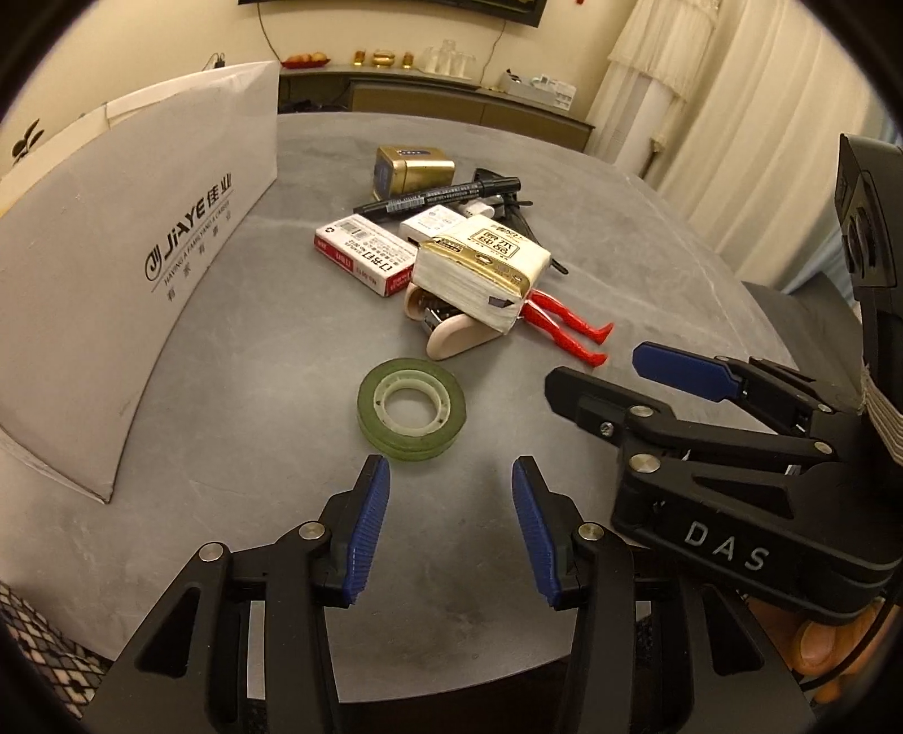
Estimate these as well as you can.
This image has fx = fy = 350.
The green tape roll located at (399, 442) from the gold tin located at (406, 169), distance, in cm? About 20.1 cm, straight-line.
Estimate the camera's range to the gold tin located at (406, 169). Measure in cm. Looks like 22.6 cm.
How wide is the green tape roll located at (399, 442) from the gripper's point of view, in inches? Probably around 1.8 in.
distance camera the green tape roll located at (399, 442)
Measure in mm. Estimated at 137 mm.
